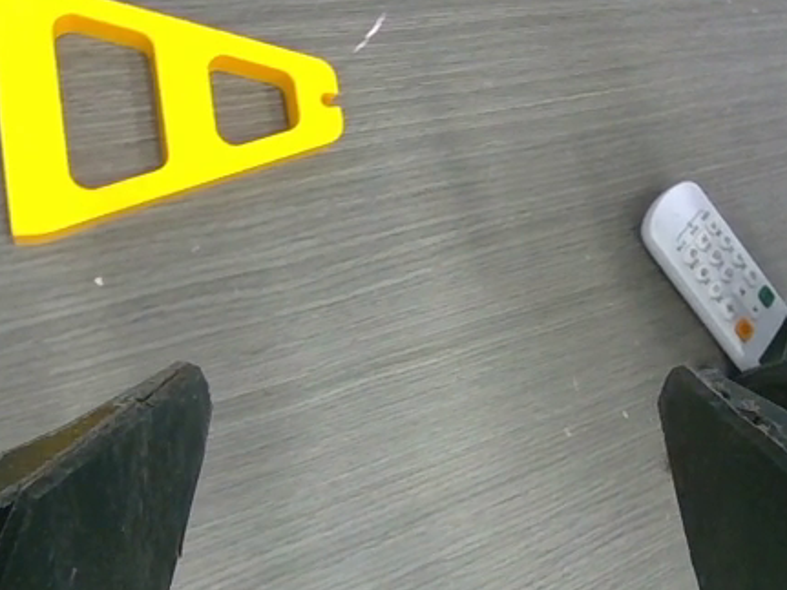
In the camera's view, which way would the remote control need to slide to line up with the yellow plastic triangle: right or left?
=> Left
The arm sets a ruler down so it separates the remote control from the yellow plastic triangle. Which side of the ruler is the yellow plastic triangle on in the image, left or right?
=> Left
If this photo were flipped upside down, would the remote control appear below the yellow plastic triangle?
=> No
